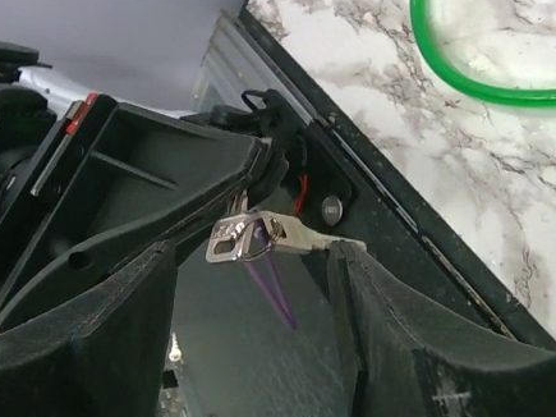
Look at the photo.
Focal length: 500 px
Along the camera's viewing axis, the spot at x=427, y=113 is 16.6 in out.
Along the camera's viewing axis, the spot at x=206, y=306 is 29.3 in out.
Along the camera's viewing axis, the spot at x=148, y=170 is 7.7 in out.
Along the camera's viewing axis, the spot at x=28, y=115 is 12.0 in out.
Along the camera's viewing axis, the spot at x=324, y=36 is 21.1 in out.
Along the camera's viewing axis, the spot at x=248, y=8 is 26.1 in out.
